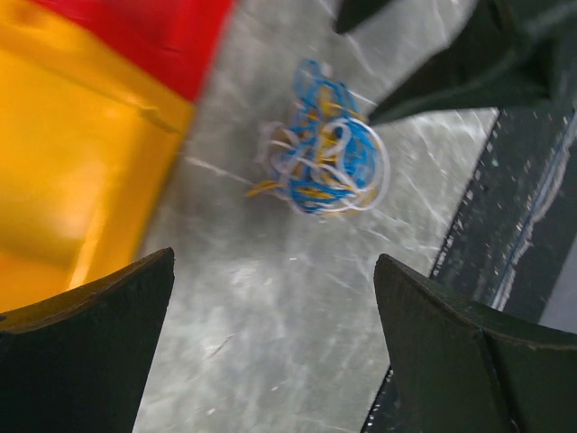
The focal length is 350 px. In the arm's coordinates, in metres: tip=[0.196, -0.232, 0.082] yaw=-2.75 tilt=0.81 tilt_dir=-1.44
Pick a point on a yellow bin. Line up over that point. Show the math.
Yellow bin: at (93, 130)
Spot straight below the gripper: (247, 233)
Error right in the picture ≈ -0.085 m
Error up in the picture ≈ 0.060 m
Picture right, in the arm's axes = (cos(yaw), sin(yaw)) = (cos(-2.75), sin(-2.75)) = (-0.924, -0.382)
Picture up, in the arm's axes = (-sin(yaw), cos(yaw)) = (0.382, -0.924)
Move = error right × picture right + error up × picture up = -0.085 × (-0.924, -0.382) + 0.060 × (0.382, -0.924) = (0.101, -0.023) m
New position = tip + move = (0.196, -0.232) + (0.101, -0.023) = (0.297, -0.255) m
Distance to move = √(0.101² + (-0.023)²) = 0.104 m
Lined up before the move (within 0.02 m)? 0.104 ≥ 0.02, so no
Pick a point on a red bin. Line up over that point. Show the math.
Red bin: at (167, 36)
Spot straight below the gripper: (247, 233)
Error right in the picture ≈ -0.042 m
Error up in the picture ≈ 0.096 m
Picture right, in the arm's axes = (cos(yaw), sin(yaw)) = (cos(-2.75), sin(-2.75)) = (-0.924, -0.382)
Picture up, in the arm's axes = (-sin(yaw), cos(yaw)) = (0.382, -0.924)
Move = error right × picture right + error up × picture up = -0.042 × (-0.924, -0.382) + 0.096 × (0.382, -0.924) = (0.075, -0.073) m
New position = tip + move = (0.196, -0.232) + (0.075, -0.073) = (0.271, -0.305) m
Distance to move = √(0.075² + (-0.073)²) = 0.105 m
Lined up before the move (within 0.02 m)? 0.105 ≥ 0.02, so no
